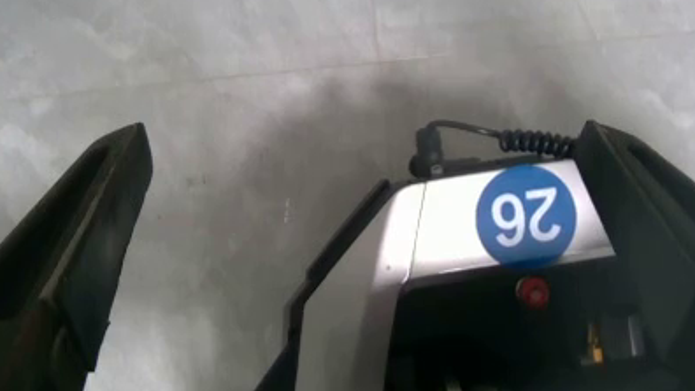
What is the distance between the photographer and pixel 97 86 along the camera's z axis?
70.0 centimetres

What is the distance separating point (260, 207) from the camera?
0.742 m

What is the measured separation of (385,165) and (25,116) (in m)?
0.460

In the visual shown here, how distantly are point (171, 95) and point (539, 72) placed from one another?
493mm

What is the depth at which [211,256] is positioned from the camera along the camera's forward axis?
73.9 cm

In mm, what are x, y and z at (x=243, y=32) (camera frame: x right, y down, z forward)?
(-133, -207, 714)

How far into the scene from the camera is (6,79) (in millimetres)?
686

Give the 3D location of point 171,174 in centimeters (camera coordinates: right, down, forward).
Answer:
(-22.5, -2.7, 72.0)

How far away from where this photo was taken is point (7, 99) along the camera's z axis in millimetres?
689

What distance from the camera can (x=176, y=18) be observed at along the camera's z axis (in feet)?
2.304

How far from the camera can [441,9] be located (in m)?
0.748

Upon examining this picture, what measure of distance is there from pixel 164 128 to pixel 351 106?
24.2cm

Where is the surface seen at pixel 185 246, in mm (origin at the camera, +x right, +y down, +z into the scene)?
(-210, 65, 733)

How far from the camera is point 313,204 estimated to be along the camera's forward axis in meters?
0.752

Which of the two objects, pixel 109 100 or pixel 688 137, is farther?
pixel 688 137

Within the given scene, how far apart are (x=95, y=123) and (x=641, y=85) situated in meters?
0.745

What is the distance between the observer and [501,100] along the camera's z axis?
78.2 cm

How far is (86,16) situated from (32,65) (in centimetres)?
9.1

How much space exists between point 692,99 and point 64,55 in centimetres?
86.5
